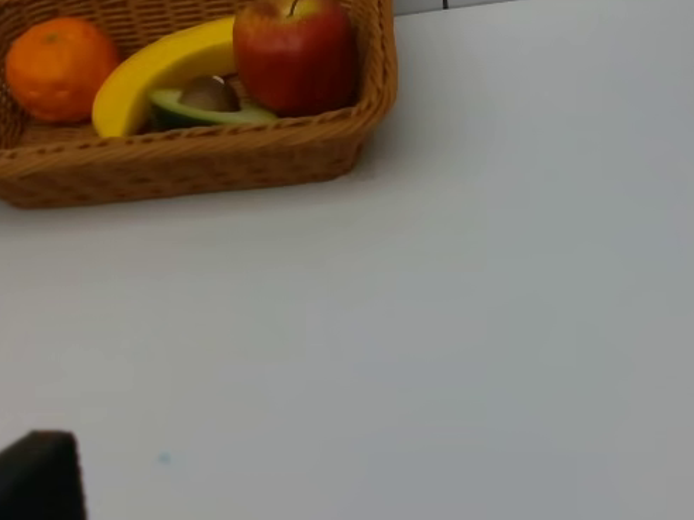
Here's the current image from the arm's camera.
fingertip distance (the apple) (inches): 16.8
